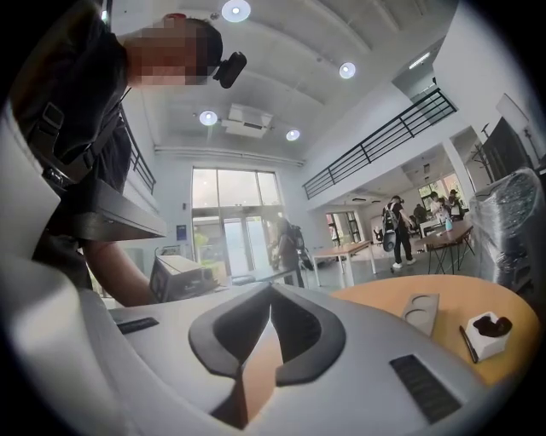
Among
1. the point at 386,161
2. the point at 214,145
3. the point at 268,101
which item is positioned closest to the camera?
the point at 386,161

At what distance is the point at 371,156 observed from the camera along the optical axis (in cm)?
377.4

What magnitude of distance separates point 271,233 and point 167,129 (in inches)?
259.33

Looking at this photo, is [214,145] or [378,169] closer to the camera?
[378,169]

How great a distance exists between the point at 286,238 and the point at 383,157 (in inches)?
171.97

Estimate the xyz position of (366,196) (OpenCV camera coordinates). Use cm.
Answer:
(478.4, -104.1, 572.2)

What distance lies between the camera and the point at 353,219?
754.2 cm

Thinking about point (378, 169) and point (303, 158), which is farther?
point (303, 158)

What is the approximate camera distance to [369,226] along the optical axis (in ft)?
23.111

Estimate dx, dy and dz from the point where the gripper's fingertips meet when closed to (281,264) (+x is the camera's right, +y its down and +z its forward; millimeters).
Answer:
(169, 866, 2250)

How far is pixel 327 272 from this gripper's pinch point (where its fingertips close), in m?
5.032

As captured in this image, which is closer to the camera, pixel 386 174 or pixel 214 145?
pixel 386 174

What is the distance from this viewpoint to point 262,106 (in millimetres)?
4243

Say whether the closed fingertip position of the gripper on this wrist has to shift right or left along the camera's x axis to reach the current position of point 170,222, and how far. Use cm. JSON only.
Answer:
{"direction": "left", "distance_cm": 364.3}

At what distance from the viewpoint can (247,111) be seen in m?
3.959

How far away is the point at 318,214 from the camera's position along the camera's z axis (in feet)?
22.852

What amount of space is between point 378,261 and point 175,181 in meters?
8.178

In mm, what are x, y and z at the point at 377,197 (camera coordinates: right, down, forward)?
(5933, -1104, 6101)

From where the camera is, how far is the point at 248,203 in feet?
18.855

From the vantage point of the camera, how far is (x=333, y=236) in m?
7.034

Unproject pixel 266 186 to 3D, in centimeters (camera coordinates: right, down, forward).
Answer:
(-34.7, -154.0, 636.7)

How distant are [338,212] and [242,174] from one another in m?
5.781

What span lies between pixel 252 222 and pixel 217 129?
436.2 centimetres

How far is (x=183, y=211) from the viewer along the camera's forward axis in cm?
416.3

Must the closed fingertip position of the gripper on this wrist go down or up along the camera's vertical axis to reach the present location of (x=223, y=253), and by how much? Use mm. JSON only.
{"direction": "down", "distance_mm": 1405}

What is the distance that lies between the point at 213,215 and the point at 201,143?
3197mm

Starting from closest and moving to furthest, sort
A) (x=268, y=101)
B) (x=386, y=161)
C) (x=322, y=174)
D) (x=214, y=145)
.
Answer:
(x=386, y=161), (x=268, y=101), (x=214, y=145), (x=322, y=174)
